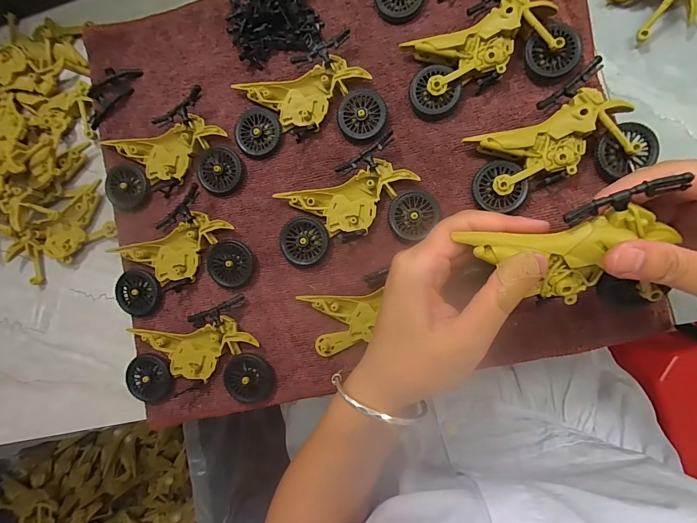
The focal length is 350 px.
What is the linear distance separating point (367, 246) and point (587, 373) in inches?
10.64

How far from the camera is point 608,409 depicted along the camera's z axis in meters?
0.33

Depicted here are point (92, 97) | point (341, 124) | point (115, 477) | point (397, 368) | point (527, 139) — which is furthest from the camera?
point (115, 477)

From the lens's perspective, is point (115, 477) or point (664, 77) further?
point (115, 477)

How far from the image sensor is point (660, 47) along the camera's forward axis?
0.25 meters

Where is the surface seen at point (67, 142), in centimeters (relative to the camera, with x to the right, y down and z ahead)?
(-24.7, -10.4, 30.5)

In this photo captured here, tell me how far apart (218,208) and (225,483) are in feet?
1.05

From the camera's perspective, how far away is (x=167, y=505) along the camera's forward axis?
56.2 cm

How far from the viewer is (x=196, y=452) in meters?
0.38

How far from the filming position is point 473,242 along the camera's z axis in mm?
174

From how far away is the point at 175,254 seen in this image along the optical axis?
0.28m

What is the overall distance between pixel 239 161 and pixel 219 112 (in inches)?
1.79

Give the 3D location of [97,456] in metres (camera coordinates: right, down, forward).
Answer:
(-0.387, 0.301, 0.536)

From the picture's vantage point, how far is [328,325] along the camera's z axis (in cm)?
26.6

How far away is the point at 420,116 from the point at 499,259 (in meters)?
0.14

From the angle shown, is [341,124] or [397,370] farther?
[341,124]

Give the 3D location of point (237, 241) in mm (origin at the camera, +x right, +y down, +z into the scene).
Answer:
(-88, -16, 274)

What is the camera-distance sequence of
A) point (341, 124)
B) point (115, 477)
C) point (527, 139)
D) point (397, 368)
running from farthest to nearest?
point (115, 477), point (341, 124), point (527, 139), point (397, 368)

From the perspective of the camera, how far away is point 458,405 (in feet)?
1.04

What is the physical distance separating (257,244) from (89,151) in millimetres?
174

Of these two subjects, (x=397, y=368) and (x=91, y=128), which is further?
(x=91, y=128)

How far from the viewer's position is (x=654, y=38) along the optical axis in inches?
9.82

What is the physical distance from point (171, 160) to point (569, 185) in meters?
0.30
